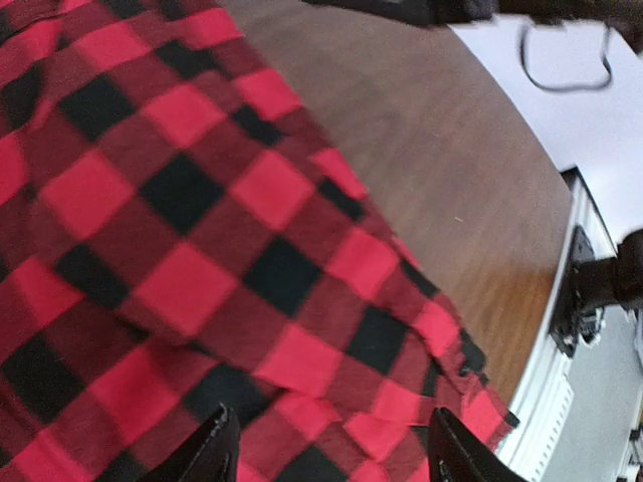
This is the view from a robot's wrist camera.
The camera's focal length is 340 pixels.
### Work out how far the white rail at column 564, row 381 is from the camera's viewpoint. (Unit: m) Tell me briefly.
Roughly 0.329 metres from the viewpoint.

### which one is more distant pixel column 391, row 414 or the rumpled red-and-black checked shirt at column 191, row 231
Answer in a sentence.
Pixel column 391, row 414 is further.

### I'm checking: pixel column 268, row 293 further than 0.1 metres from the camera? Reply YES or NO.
YES.

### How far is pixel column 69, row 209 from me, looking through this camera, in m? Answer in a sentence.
I'd estimate 0.138 metres.

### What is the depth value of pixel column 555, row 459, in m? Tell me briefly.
Estimated at 0.301 metres.

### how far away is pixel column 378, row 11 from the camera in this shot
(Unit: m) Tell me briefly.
0.137 metres.

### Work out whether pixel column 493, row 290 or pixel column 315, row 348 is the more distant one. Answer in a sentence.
I'd go with pixel column 493, row 290.

